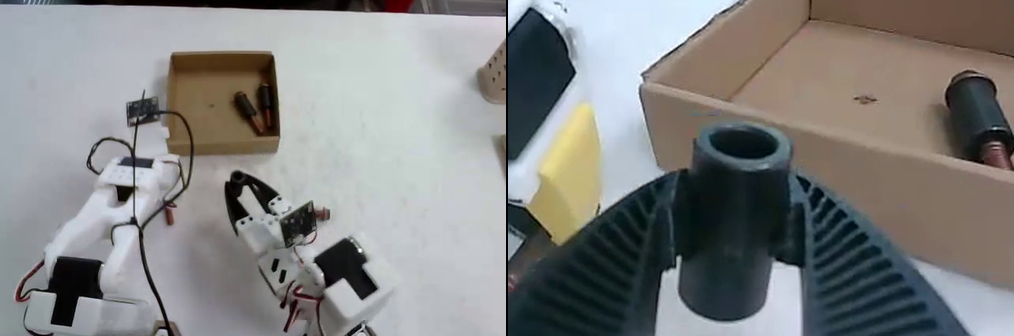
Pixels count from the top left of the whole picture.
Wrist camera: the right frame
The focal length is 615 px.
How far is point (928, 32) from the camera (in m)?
0.318
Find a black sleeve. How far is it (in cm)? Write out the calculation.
Position in the image: (732, 238)
Edge pixels: (728, 320), (742, 123)
Size in pixels = sqrt((742 - 728)**2 + (320 - 123)**2) = 197 px
Real size ~ 4.0 cm
Depth = focal length * real size / size in pixels = 615 * 4.0 / 197 = 12.5 cm
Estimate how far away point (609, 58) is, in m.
0.331
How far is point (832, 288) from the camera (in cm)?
9.4
